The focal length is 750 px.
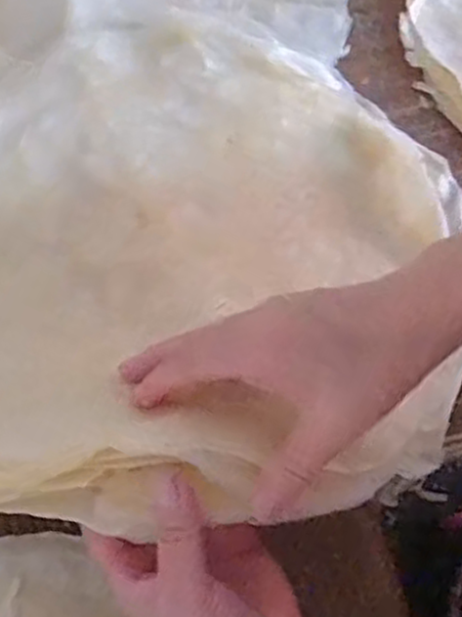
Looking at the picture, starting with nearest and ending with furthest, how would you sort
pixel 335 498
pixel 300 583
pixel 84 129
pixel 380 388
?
pixel 380 388, pixel 335 498, pixel 300 583, pixel 84 129

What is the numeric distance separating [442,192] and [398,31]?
0.460ft

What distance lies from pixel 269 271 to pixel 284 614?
21.3 centimetres

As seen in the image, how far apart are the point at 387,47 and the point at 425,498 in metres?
0.322

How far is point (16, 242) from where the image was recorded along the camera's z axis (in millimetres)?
471

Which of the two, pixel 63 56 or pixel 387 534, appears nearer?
pixel 387 534

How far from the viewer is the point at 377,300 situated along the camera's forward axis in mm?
314

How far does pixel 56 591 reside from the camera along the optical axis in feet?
1.351

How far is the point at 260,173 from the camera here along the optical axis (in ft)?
1.653

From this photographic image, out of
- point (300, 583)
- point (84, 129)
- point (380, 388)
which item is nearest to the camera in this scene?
point (380, 388)

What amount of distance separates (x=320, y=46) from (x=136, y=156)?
164 mm

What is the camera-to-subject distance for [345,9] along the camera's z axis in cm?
57.3

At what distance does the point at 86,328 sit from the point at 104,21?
0.228m

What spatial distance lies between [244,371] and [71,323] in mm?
157

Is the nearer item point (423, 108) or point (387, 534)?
point (387, 534)

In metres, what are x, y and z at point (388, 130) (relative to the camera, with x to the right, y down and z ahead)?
(0.105, -0.116, 0.513)

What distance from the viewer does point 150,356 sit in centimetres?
36.7

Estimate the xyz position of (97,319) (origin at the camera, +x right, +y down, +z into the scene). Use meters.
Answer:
(-0.078, 0.008, 0.445)

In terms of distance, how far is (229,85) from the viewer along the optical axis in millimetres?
521

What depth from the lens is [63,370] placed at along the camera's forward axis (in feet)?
1.330

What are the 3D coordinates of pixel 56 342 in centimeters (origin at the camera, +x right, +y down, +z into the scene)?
(-9.8, 2.0, 42.6)

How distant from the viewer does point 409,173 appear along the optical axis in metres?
0.496
